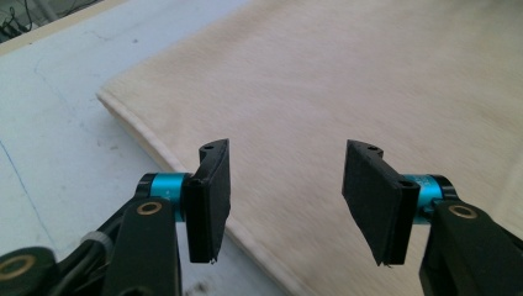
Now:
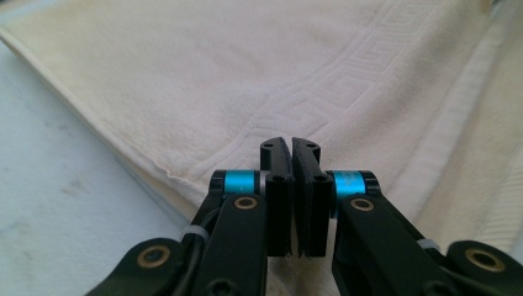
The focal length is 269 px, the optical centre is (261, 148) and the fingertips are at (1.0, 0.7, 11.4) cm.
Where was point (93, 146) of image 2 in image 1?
[144, 168]
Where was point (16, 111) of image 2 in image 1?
[70, 128]
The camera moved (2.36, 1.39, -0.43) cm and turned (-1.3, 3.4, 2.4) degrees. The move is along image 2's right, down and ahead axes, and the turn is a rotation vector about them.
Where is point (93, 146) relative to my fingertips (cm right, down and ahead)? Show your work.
In image 1: (144, 168)
Lens distortion: small
With the camera's turn undone = (144, 168) rotated by (1.3, -3.4, -2.4) degrees = (126, 168)
Disparity in x = 126 - 93 = 33 px
Pixels from centre = 126 - 261 = -135 px
Depth = (focal length · move right - pixels from centre · move ahead) / disparity = (269 · 2.36 - (-135) · (-0.43)) / 33 = (634.84 - 58.05) / 33 = 576.79 / 33 = 17.5 cm
Right of the camera ≈ -11.1 cm
Down from the camera ≈ -0.1 cm
Offset = (right, down, depth) - fingertips = (-11.1, -0.1, 17.5) - (1.0, 0.7, 11.4) = (-12.1, -0.8, 6.1) cm
Between the fingers? no
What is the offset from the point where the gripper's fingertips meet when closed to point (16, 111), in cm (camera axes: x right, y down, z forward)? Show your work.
In image 1: (70, 128)
Lens distortion: small
With the camera's turn undone = (70, 128) rotated by (1.3, -3.4, -2.4) degrees = (44, 130)
Disparity in x = 44 - 16 = 28 px
Pixels from centre = 44 - 261 = -217 px
Depth = (focal length · move right - pixels from centre · move ahead) / disparity = (269 · 2.36 - (-217) · (-0.43)) / 28 = (634.84 - 93.31) / 28 = 541.53 / 28 = 19.3 cm
Right of the camera ≈ -17.8 cm
Down from the camera ≈ -2.7 cm
Offset = (right, down, depth) - fingertips = (-17.8, -2.7, 19.3) - (1.0, 0.7, 11.4) = (-18.8, -3.4, 7.9) cm
Between the fingers? no
